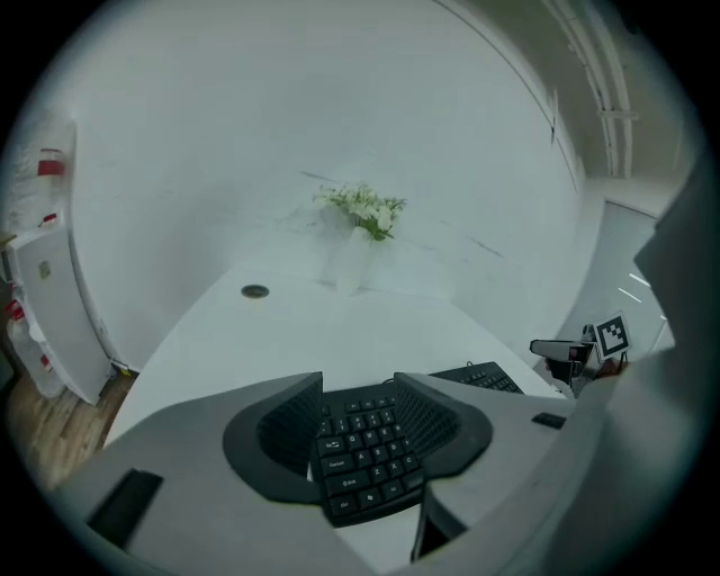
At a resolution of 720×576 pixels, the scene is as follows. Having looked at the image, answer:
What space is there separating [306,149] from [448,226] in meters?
0.545

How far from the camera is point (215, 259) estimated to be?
411 mm

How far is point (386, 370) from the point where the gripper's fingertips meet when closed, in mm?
216

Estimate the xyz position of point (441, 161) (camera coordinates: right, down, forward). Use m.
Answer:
(0.276, -0.436, 0.472)

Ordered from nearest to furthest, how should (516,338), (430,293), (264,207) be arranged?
(264,207) < (430,293) < (516,338)

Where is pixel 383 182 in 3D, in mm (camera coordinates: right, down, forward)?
(66, -317, 461)

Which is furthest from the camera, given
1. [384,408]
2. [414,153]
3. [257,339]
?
[414,153]

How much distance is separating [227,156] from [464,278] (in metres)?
0.987

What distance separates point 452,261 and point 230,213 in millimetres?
810

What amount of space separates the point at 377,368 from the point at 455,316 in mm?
480

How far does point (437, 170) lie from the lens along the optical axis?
1.583ft

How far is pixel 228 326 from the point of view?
26.1cm

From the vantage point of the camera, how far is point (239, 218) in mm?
390

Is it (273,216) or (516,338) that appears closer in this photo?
(273,216)

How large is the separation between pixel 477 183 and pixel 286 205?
71.4 centimetres

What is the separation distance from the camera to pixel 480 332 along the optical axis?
562 millimetres

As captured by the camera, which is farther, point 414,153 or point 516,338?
point 516,338

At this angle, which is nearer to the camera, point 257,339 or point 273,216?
point 257,339

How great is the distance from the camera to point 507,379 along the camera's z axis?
292mm

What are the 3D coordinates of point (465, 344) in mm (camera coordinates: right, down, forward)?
(314, 172, 452)

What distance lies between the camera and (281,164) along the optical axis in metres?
0.366

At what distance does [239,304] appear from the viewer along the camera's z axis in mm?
321

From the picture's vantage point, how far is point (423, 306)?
61.9 centimetres

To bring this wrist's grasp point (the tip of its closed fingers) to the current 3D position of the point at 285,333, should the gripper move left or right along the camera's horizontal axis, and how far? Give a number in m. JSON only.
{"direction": "left", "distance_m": 0.152}

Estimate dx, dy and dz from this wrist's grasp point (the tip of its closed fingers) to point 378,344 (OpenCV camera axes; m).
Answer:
(0.030, 0.070, 0.246)

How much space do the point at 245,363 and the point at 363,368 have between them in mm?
195

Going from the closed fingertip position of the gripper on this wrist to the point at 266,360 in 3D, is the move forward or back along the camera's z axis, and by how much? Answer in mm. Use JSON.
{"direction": "forward", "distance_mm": 126}
